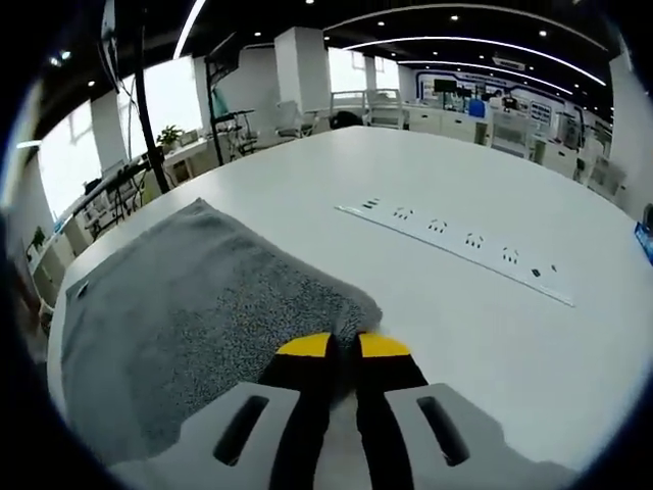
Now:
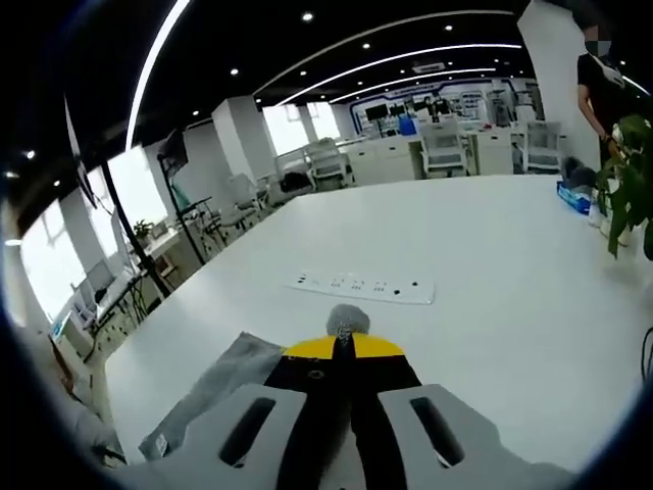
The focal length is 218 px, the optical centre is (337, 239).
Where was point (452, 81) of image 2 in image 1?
[526, 86]
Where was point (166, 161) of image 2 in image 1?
[214, 66]
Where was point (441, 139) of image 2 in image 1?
[509, 132]
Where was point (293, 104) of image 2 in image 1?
[361, 53]
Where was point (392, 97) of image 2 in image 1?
[462, 78]
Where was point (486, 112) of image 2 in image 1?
[556, 128]
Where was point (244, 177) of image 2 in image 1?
[293, 104]
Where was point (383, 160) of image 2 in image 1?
[444, 130]
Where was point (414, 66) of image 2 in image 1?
[495, 57]
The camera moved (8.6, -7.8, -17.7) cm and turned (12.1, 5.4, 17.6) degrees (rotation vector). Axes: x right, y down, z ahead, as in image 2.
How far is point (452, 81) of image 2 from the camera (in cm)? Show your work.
Match in image 1: (526, 86)
Lens distortion: too large to triangulate
Estimated depth ≈ 458.8 cm
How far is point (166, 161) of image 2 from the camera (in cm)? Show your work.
Match in image 1: (214, 66)
Lens distortion: too large to triangulate
Estimated depth ≈ 142.2 cm
